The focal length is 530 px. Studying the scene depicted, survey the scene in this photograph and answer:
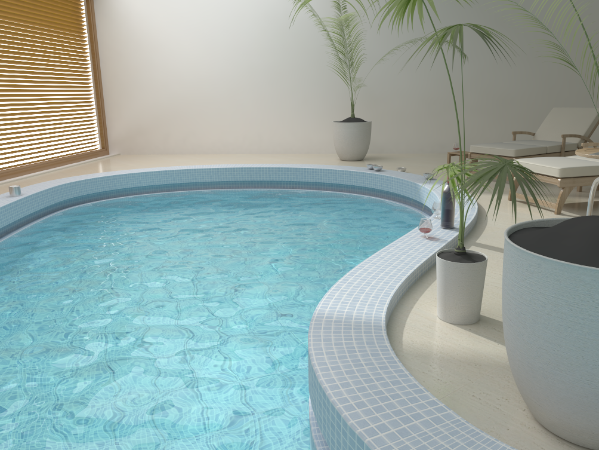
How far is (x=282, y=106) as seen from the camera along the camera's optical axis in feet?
32.5

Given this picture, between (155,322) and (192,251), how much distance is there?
1.55 m

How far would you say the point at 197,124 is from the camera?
10.2 meters

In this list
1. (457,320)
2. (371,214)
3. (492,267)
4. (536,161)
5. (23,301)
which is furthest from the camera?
(371,214)

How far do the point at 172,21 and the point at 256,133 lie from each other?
8.38 feet

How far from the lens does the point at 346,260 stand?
14.7 ft

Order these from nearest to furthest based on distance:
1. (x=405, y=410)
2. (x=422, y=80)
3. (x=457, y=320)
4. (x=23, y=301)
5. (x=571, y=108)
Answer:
(x=405, y=410) < (x=457, y=320) < (x=23, y=301) < (x=571, y=108) < (x=422, y=80)

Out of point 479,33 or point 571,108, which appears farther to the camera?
point 571,108

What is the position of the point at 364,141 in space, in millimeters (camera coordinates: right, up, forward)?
(1073, 1384, 8765)

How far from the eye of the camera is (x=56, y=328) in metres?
3.27

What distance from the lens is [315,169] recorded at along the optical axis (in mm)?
7603

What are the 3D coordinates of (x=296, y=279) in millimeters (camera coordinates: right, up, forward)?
(-21, -416, 4053)

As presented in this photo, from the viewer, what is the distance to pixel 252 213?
248 inches

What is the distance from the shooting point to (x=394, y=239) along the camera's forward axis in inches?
201

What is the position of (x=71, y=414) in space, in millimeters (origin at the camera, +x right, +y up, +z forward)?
(-1026, -851, 2381)

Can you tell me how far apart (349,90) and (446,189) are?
19.9 feet

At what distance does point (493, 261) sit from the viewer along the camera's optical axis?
3.57 metres

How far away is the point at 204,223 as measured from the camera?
5.88 m

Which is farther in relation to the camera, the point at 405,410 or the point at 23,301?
the point at 23,301

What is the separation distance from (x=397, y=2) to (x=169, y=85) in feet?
26.7

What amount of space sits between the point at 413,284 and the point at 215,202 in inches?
169

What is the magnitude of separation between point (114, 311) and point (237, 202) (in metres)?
3.60

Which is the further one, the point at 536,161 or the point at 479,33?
the point at 536,161
